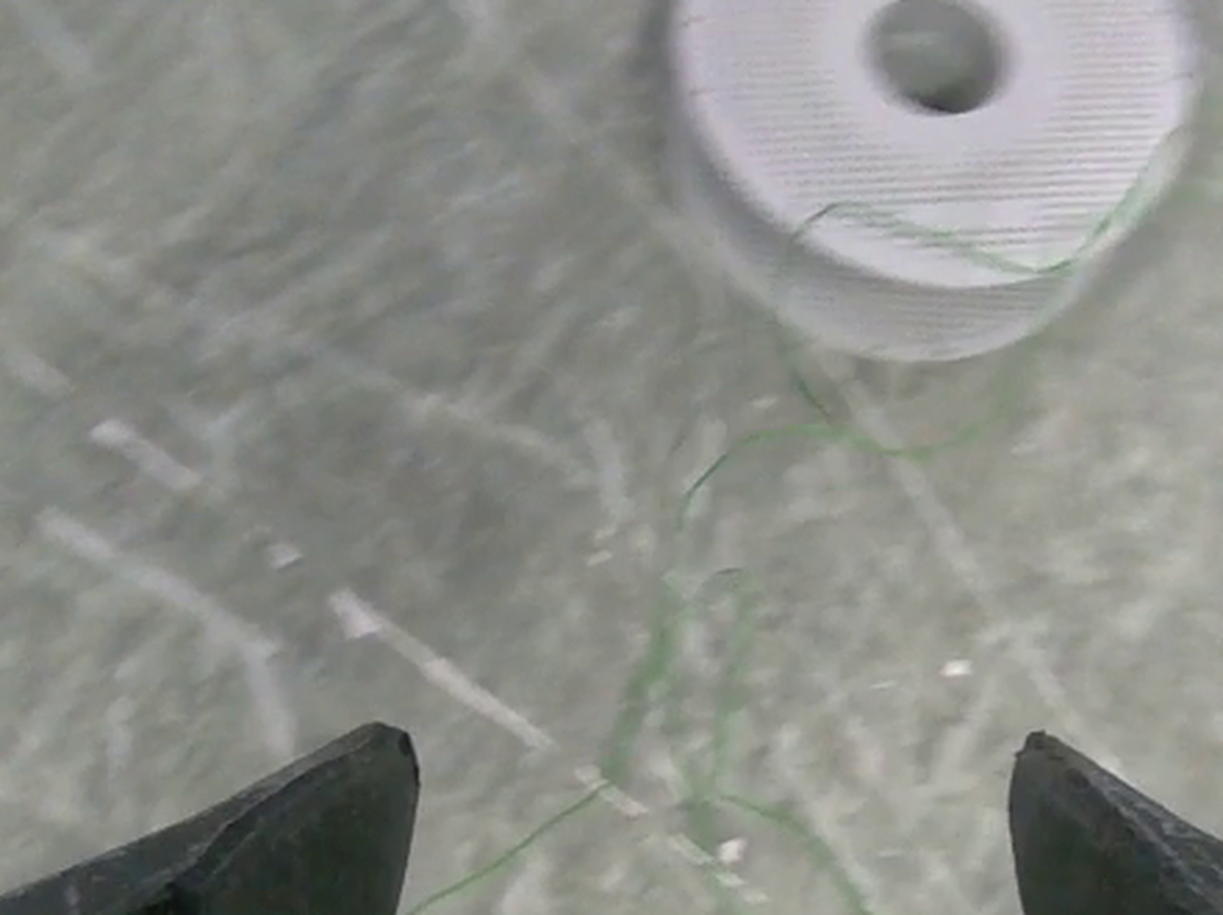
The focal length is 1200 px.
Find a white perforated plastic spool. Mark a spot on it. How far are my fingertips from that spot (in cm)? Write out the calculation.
Where the fingertips would meet: at (707, 750), depth: about 14.9 cm
White perforated plastic spool: at (919, 212), depth: about 44.0 cm
Forward = object depth - fingertip depth = 44.0 - 14.9 = 29.1 cm
Right of the fingertips: about 6.6 cm
Down from the fingertips: about -16.3 cm
Straight-line distance = sqrt(forward^2 + right^2 + down^2) = sqrt(29.1^2 + 6.6^2 + (-16.3)^2) = 34.0 cm
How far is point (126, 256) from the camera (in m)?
0.470
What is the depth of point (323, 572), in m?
0.450
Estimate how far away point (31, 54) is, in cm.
48.5
